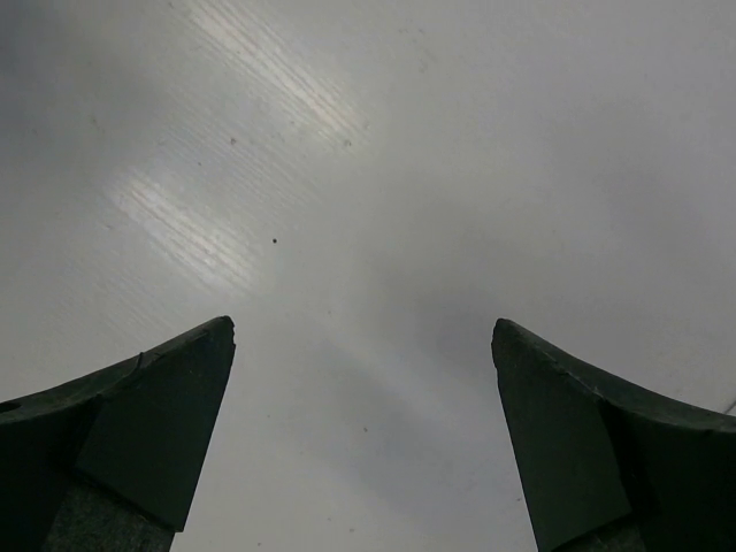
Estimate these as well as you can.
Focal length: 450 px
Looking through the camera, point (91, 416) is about 7.7 cm away.
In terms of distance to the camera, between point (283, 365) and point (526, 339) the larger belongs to point (283, 365).
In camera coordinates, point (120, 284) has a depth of 26.0 cm.
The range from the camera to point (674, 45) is 24.4 cm.
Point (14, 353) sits 26.5 cm from the camera.
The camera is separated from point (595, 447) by 7.9 cm.
